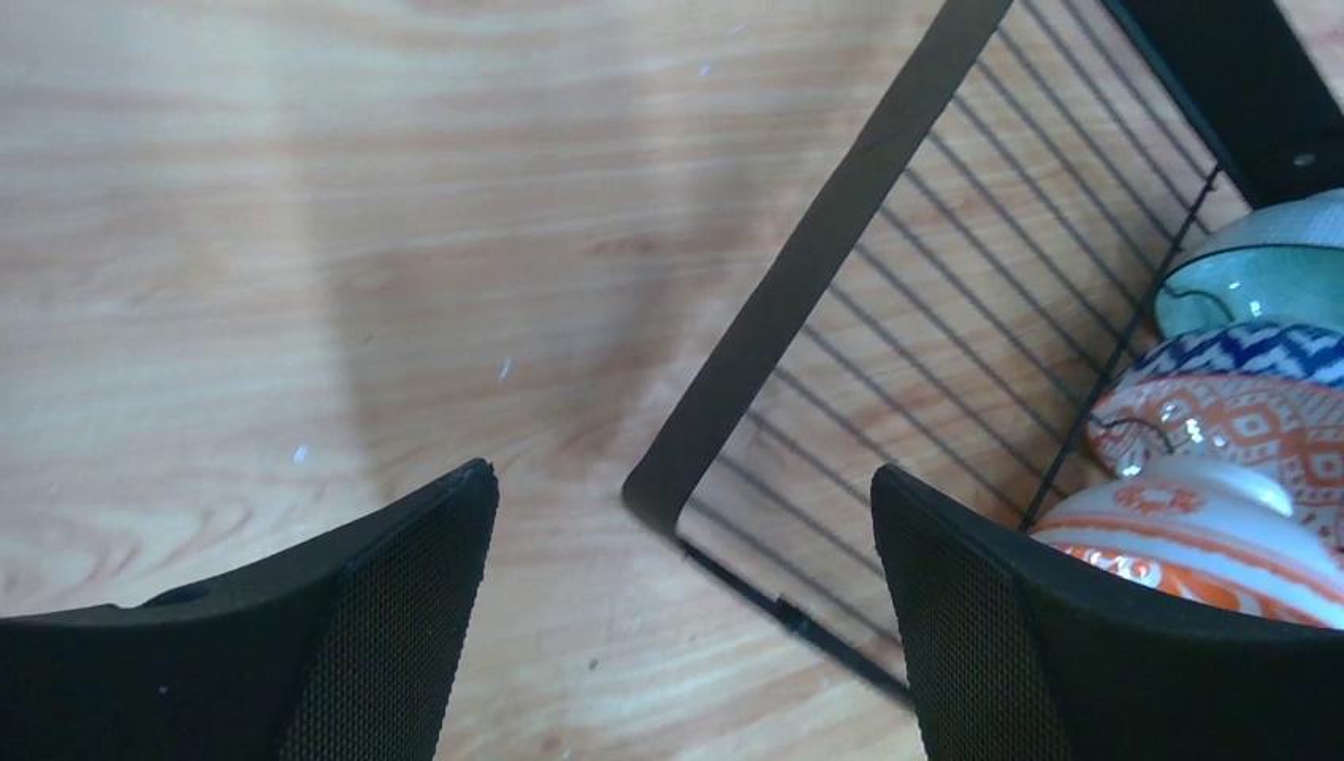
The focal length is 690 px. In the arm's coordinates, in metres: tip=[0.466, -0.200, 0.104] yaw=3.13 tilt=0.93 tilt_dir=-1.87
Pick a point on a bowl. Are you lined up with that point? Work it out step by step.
Bowl: pixel (1187, 527)
Spot straight below the gripper: (589, 441)
Gap right in the image ≈ 0.176 m
Gap up in the image ≈ -0.023 m
Image right, in the arm's axes = (cos(yaw), sin(yaw)) = (cos(3.13), sin(3.13)) = (-1.000, 0.012)
Image up, in the arm's axes = (-sin(yaw), cos(yaw)) = (-0.012, -1.000)
Move = gap right · image right + gap up · image up = 0.176 · (-1.000, 0.012) + (-0.023) · (-0.012, -1.000) = (-0.176, 0.025) m
New position = tip + move = (0.466, -0.200) + (-0.176, 0.025) = (0.290, -0.175) m
Distance to move = √((-0.176)² + 0.025²) = 0.178 m
Lined up (within 0.02 m)? 0.178 ≥ 0.02, so no
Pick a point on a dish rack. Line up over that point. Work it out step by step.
Dish rack: pixel (1084, 130)
Spot straight below the gripper: (589, 441)
Gap right in the image ≈ 0.220 m
Gap up in the image ≈ 0.138 m
Image right, in the arm's axes = (cos(yaw), sin(yaw)) = (cos(3.13), sin(3.13)) = (-1.000, 0.012)
Image up, in the arm's axes = (-sin(yaw), cos(yaw)) = (-0.012, -1.000)
Move = gap right · image right + gap up · image up = 0.220 · (-1.000, 0.012) + 0.138 · (-0.012, -1.000) = (-0.222, -0.135) m
New position = tip + move = (0.466, -0.200) + (-0.222, -0.135) = (0.244, -0.335) m
Distance to move = √((-0.222)² + (-0.135)²) = 0.260 m
Lined up to begin with (within 0.02 m)? 0.260 ≥ 0.02, so no
